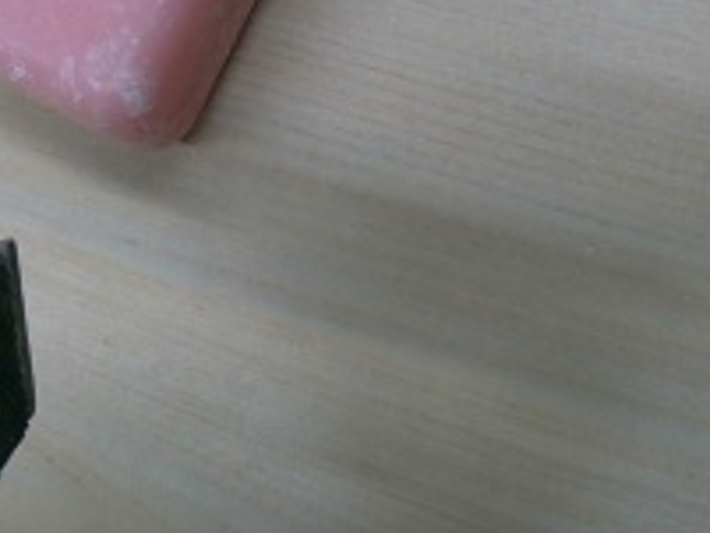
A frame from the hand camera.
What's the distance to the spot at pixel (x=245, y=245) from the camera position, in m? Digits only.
0.140
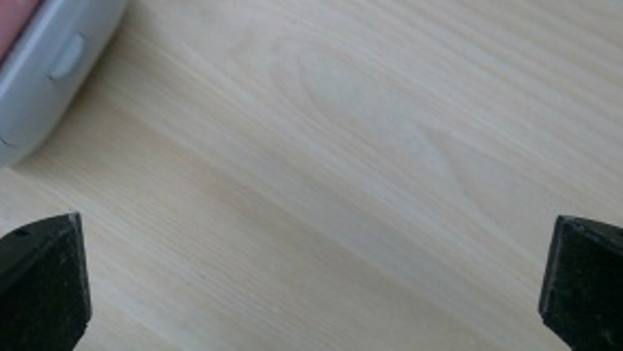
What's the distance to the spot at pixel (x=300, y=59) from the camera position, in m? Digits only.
0.229
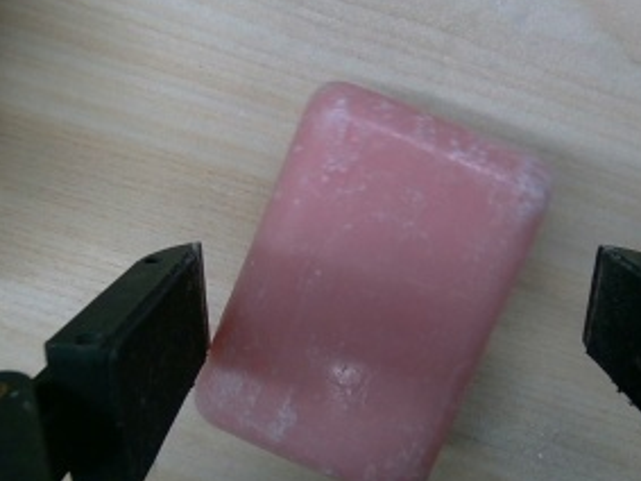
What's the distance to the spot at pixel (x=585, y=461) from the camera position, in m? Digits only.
0.120
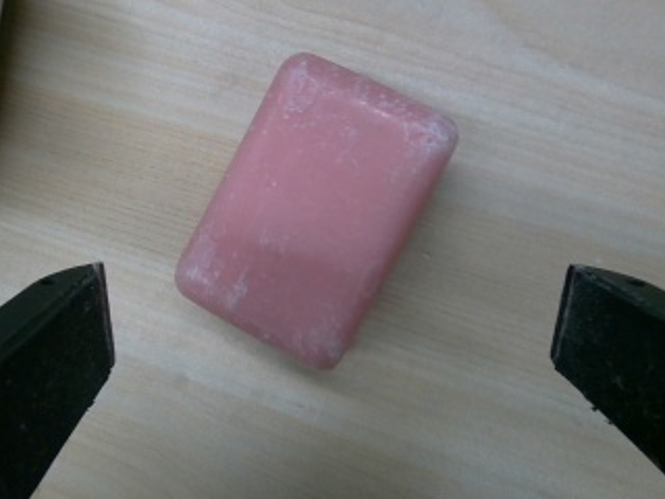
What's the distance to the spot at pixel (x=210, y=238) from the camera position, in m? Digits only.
0.121
